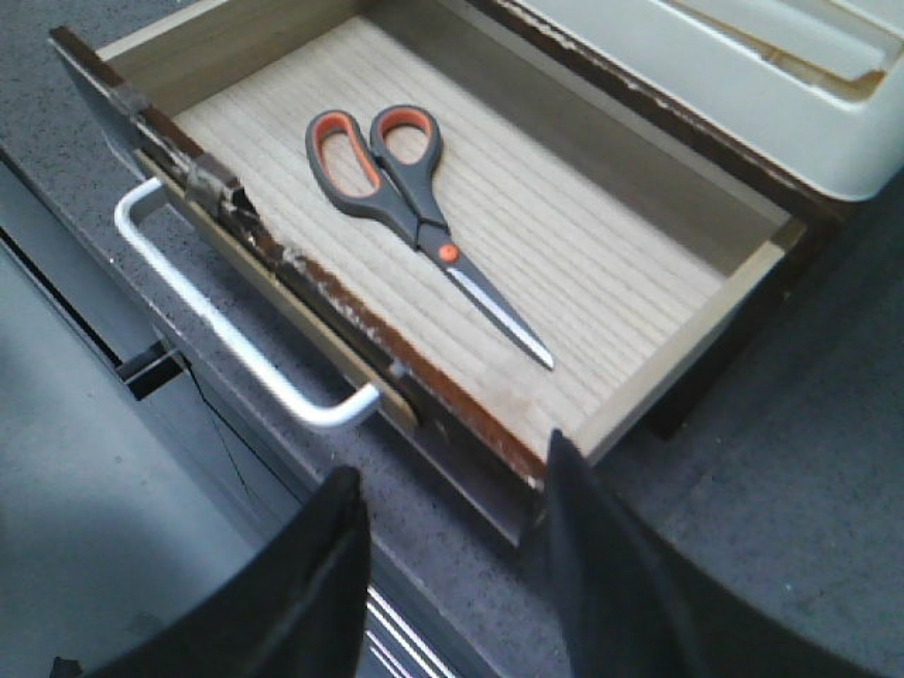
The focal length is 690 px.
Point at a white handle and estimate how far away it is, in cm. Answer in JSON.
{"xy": [146, 198], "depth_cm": 33.2}
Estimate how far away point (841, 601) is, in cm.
39.1
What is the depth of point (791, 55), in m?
0.256
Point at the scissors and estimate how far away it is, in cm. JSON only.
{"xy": [400, 204], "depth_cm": 36.4}
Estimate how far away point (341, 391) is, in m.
0.444
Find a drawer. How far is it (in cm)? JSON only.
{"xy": [626, 246], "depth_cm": 36.5}
